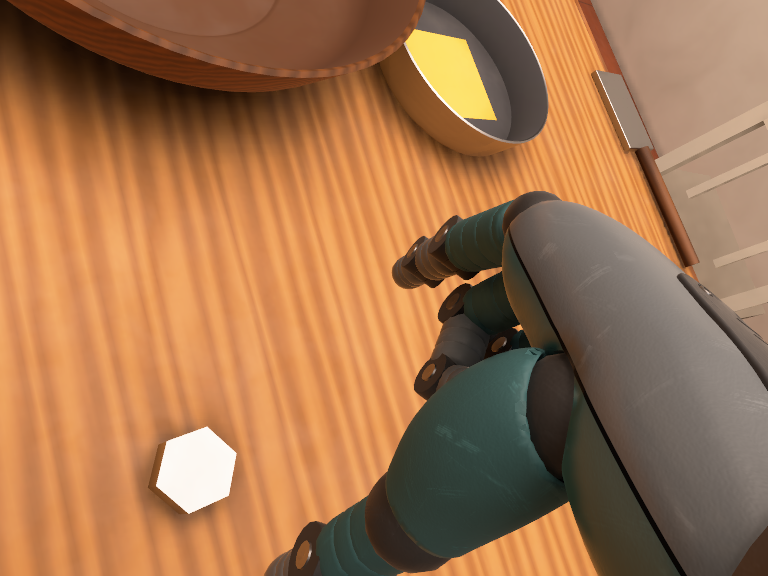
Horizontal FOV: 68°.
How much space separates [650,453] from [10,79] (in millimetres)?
376

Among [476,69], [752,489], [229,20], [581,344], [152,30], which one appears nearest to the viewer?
[752,489]

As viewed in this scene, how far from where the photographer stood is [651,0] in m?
3.013

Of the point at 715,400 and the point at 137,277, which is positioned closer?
the point at 715,400

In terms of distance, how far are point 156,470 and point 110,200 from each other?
0.157 m

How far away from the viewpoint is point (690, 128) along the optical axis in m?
2.957

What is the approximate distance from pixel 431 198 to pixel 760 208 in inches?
114.97

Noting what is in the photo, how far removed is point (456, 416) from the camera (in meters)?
0.102

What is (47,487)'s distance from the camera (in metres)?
0.269

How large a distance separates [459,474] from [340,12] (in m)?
0.446

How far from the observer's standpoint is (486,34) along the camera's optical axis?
0.615m

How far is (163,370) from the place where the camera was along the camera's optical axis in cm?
31.7

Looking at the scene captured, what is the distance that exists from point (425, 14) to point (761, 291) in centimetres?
109.0

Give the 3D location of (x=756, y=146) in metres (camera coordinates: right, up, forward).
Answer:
(1.814, 0.689, 2.745)

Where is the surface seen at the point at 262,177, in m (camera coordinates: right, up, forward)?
(-0.086, 0.078, 0.399)

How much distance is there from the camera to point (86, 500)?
0.906 feet

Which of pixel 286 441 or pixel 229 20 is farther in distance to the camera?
pixel 229 20

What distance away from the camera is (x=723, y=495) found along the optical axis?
0.068 meters

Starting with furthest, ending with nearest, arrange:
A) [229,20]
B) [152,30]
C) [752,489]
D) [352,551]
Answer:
[229,20]
[152,30]
[352,551]
[752,489]

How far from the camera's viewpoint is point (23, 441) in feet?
0.883

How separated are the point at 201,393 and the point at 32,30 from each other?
239 millimetres

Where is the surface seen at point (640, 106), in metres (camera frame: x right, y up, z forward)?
(1.426, 1.009, 3.134)

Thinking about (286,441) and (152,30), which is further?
(152,30)
